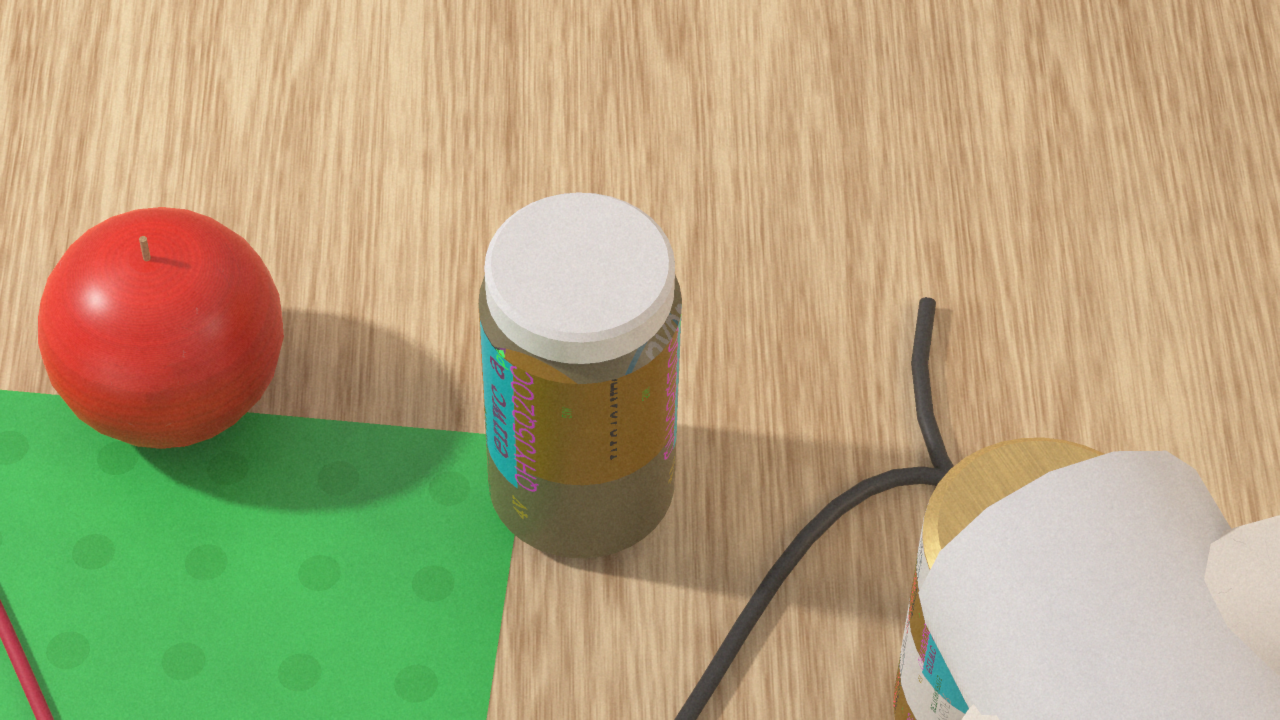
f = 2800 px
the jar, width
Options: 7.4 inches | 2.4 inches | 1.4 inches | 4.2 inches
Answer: 2.4 inches
